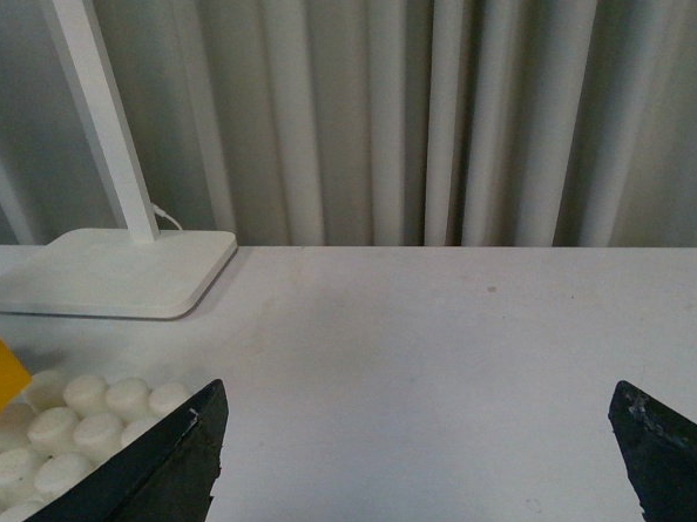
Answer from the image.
Input: can u tell if the yellow block at column 12, row 378 is left or right of gripper
Output: Left
Input: How much reach is still needed along the approach axis to get level with the yellow block at column 12, row 378?
Output: Approx. 12 centimeters
